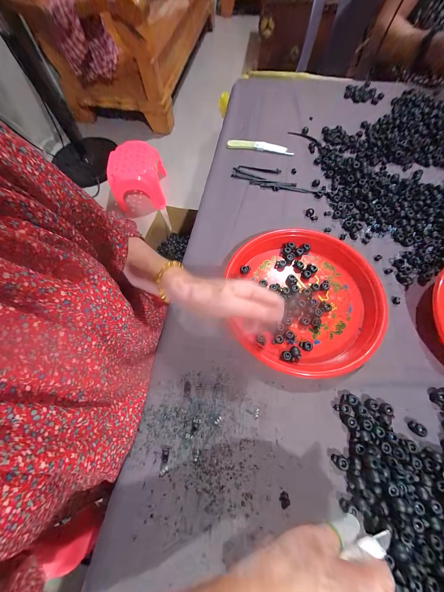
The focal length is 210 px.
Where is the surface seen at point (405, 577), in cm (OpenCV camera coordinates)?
(19.3, 29.6, 21.9)

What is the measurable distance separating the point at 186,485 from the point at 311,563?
0.15m

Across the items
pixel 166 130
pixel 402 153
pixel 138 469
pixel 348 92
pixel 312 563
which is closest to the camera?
pixel 312 563

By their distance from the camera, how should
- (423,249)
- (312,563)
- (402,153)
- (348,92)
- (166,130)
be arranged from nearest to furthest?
1. (312,563)
2. (423,249)
3. (402,153)
4. (348,92)
5. (166,130)

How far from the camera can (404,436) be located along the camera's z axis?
0.912 feet

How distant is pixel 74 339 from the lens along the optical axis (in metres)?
0.20

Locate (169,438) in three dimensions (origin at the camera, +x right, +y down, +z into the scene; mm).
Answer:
(-72, 197, 287)

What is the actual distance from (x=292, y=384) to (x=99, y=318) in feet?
0.89

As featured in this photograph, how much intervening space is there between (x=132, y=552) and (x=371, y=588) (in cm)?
24.7

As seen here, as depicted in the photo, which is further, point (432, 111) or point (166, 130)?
point (166, 130)

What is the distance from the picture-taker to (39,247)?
16.9 centimetres

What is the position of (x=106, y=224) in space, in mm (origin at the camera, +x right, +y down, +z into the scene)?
(-146, -90, 263)

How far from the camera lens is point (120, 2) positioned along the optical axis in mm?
909

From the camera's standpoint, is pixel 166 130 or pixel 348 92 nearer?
pixel 348 92

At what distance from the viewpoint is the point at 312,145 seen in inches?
21.09

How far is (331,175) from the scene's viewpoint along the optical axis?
48.5 centimetres

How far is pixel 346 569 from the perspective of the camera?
17.0 cm

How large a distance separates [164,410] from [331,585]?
0.747 ft

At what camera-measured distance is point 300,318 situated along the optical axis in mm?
341

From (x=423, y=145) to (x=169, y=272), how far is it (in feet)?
2.26

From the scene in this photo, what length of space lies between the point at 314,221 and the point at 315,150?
232 mm

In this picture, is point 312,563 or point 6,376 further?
point 312,563

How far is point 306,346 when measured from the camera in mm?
317
